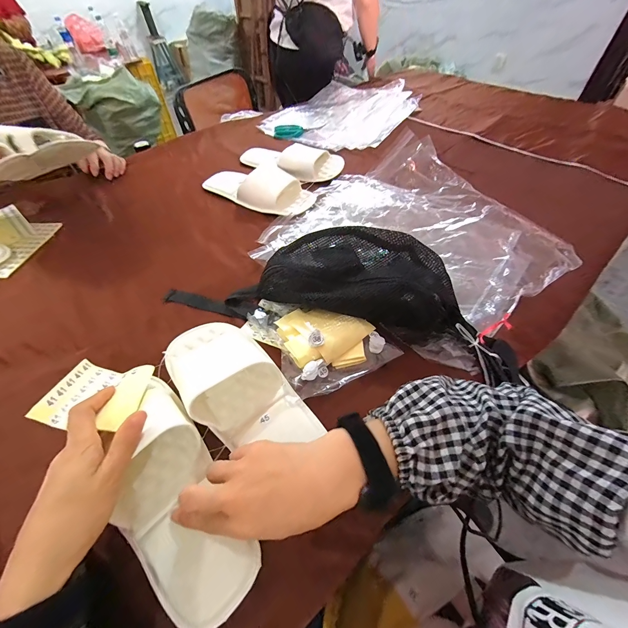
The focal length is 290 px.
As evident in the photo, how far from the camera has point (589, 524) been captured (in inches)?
8.29

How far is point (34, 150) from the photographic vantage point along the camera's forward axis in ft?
1.58

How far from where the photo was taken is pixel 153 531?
0.868 ft

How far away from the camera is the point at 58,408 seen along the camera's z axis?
27.6cm

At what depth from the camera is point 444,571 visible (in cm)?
32.4

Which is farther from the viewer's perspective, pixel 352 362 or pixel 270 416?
pixel 352 362

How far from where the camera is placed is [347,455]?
225 millimetres

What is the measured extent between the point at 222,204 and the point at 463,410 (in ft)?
1.89

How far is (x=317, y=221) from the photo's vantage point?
0.55 metres

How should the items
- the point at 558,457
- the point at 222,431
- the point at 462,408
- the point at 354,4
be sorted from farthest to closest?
the point at 354,4 → the point at 222,431 → the point at 462,408 → the point at 558,457

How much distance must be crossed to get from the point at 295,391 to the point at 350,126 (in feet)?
2.66

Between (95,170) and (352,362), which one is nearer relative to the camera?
(352,362)

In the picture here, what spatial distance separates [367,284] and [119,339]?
347mm

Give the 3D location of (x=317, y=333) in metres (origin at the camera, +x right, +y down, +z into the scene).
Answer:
(0.004, 0.024, 0.366)

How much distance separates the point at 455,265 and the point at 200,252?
434 mm

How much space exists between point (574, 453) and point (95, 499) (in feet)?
1.26

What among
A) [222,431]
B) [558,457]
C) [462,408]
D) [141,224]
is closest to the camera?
[558,457]

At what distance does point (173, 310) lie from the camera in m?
0.43

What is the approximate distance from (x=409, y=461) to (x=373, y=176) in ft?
1.73

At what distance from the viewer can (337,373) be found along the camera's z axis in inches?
14.12

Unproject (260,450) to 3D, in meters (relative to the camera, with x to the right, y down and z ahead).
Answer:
(-0.046, 0.117, 0.247)

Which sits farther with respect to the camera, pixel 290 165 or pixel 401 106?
pixel 401 106

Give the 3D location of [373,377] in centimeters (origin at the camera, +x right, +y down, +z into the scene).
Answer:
(7.3, 7.8, 35.7)
